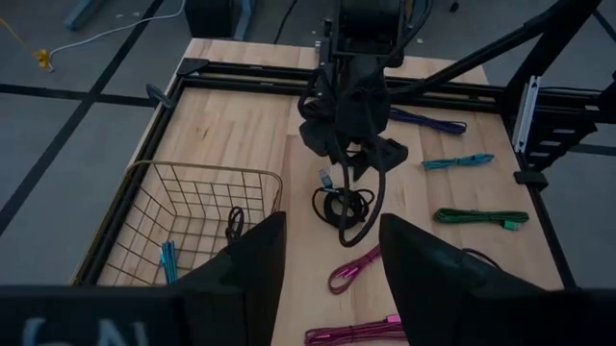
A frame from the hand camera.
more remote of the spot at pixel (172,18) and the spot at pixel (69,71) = the spot at pixel (172,18)
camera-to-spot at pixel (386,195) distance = 0.6 metres
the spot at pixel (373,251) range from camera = 0.5 metres
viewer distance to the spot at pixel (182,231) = 0.5 metres
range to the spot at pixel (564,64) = 2.3 metres
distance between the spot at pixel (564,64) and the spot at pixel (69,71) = 3.5 metres
